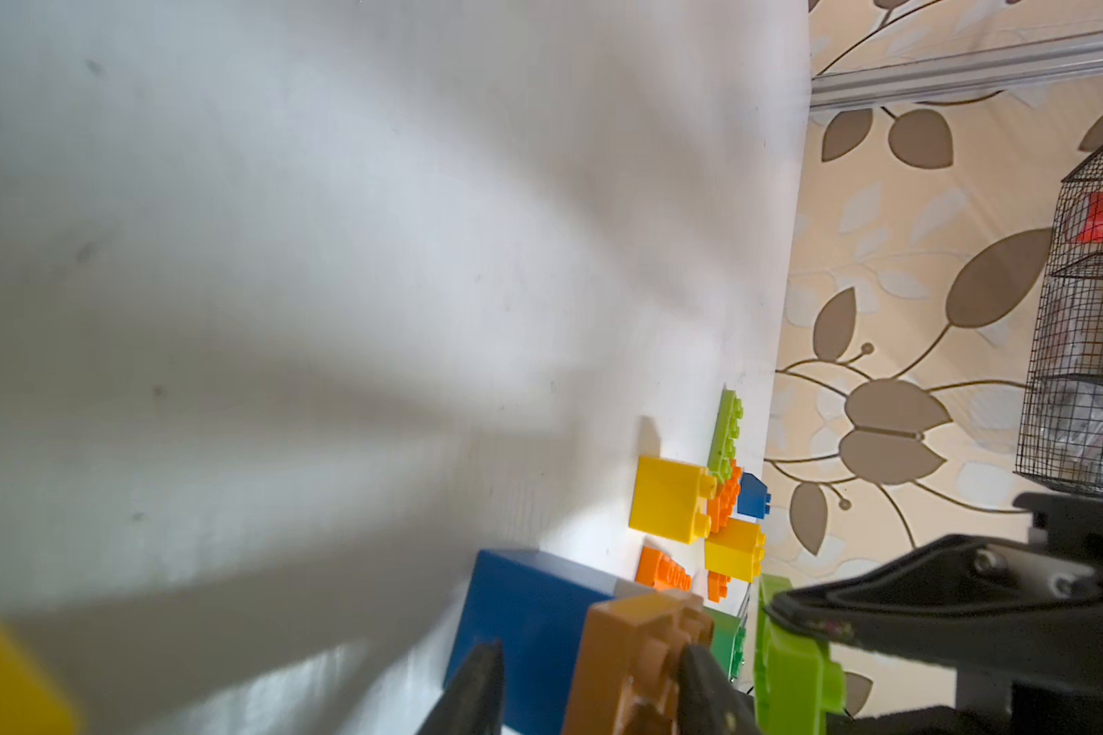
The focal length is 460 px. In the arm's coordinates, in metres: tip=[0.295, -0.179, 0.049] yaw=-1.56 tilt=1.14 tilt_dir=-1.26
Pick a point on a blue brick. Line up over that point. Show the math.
Blue brick: at (527, 639)
Where the gripper would land: (553, 653)
Offset right in the picture ≈ 0.000 m
Offset up in the picture ≈ 0.001 m
Picture right, in the arm's axes = (cos(yaw), sin(yaw)) = (cos(-1.56), sin(-1.56)) = (0.011, -1.000)
Picture up, in the arm's axes = (-sin(yaw), cos(yaw)) = (1.000, 0.011)
Move = offset right × picture right + offset up × picture up = 0.000 × (0.011, -1.000) + 0.001 × (1.000, 0.011) = (0.001, 0.000) m
New position = tip + move = (0.295, -0.179) + (0.001, 0.000) = (0.296, -0.179) m
Length of the move = √(0.001² + 0.000²) = 0.001 m
Lined up before moving (within 0.02 m)? 0.001 < 0.02, so yes
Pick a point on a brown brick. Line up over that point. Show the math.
Brown brick: at (620, 702)
Where the gripper would land: (553, 653)
Offset right in the picture ≈ -0.016 m, ignoring height (the point only appears right of the landing spot because of the viewpoint)
Offset up in the picture ≈ 0.010 m, ignoring height (the point only appears below the landing spot because of the viewpoint)
Picture right, in the arm's axes = (cos(yaw), sin(yaw)) = (cos(-1.56), sin(-1.56)) = (0.011, -1.000)
Picture up, in the arm's axes = (-sin(yaw), cos(yaw)) = (1.000, 0.011)
Move = offset right × picture right + offset up × picture up = -0.016 × (0.011, -1.000) + 0.010 × (1.000, 0.011) = (0.010, 0.016) m
New position = tip + move = (0.295, -0.179) + (0.010, 0.016) = (0.305, -0.163) m
Length of the move = √(0.010² + 0.016²) = 0.019 m
Lined up before moving (within 0.02 m)? 0.019 < 0.02, so yes
